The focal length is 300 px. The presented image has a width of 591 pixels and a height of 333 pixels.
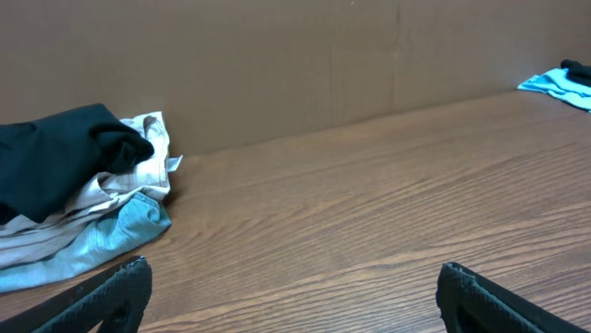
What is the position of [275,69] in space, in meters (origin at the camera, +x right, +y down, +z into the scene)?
(-0.039, -0.182, 0.560)

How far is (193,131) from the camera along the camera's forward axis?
0.582m

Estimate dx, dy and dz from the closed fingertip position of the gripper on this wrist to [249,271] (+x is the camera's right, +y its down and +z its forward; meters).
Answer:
(-0.050, 0.079, 0.230)

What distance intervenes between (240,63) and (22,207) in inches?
14.77

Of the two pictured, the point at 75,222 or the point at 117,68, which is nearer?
the point at 75,222

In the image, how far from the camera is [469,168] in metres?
0.450

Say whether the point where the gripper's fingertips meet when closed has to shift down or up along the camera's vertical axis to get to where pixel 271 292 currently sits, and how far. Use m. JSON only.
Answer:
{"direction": "down", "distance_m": 0.091}

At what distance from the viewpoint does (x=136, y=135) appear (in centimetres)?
38.9

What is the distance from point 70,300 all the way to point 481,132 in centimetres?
62.9

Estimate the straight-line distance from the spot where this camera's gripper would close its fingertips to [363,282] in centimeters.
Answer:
22.8

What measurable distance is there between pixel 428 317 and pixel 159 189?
340 millimetres

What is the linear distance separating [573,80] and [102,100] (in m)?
0.962

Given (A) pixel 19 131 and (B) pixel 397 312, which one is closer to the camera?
(B) pixel 397 312

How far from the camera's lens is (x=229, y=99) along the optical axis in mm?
567

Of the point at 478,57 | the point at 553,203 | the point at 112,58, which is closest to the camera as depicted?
the point at 553,203

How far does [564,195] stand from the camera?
37.3cm

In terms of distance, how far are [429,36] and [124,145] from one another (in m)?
0.596

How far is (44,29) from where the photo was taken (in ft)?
1.448

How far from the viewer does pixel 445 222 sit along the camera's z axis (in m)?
0.357

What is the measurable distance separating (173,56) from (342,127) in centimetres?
35.4

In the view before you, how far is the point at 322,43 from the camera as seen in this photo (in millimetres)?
557

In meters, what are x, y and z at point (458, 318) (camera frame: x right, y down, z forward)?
(0.046, 0.043, 0.084)

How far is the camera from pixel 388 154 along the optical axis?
51.7 cm

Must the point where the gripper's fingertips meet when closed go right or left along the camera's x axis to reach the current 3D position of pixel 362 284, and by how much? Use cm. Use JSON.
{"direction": "right", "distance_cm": 6.6}

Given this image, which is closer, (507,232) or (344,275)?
(344,275)

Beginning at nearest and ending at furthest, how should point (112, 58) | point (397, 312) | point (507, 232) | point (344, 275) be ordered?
1. point (397, 312)
2. point (344, 275)
3. point (507, 232)
4. point (112, 58)

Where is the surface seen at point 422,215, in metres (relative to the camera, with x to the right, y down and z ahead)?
(0.156, 0.061, 0.372)
